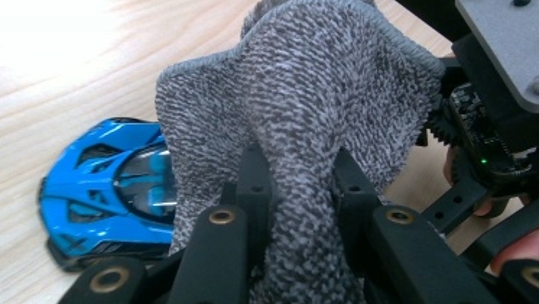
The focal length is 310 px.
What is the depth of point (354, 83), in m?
0.097
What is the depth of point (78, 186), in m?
0.134
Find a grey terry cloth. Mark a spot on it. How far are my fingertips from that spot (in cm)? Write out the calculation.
Where the fingertips would meet: pixel (289, 168), depth ≈ 11.4 cm
Grey terry cloth: pixel (304, 119), depth ≈ 8.5 cm
Forward = object depth − fingertip depth = 8.5 − 11.4 = -2.9 cm
Right of the fingertips ≈ 0.2 cm
Down from the fingertips ≈ -1.5 cm
Total distance = √(forward² + right² + down²) = √((-2.9)² + 0.2² + (-1.5)²) = 3.3 cm
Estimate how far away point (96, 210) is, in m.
0.131
